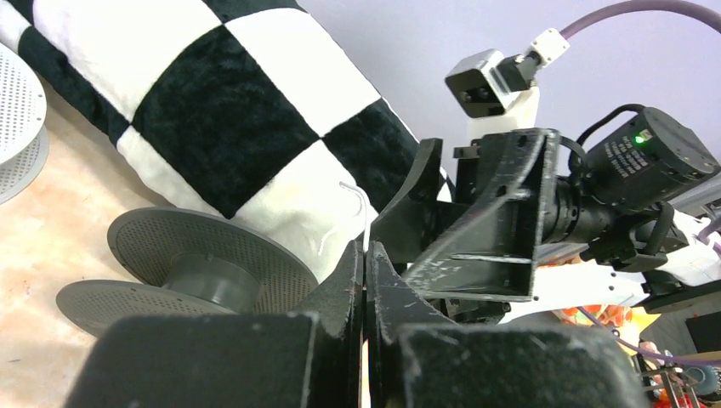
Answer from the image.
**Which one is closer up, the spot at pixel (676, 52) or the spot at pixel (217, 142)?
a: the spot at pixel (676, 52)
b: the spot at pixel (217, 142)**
b

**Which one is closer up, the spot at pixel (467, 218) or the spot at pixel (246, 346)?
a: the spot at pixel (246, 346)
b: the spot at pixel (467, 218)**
a

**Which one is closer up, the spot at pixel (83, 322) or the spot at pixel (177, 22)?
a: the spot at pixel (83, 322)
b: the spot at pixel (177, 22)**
a

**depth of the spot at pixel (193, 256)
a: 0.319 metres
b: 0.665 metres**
a

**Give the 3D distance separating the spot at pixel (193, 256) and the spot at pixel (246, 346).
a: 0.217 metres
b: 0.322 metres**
b

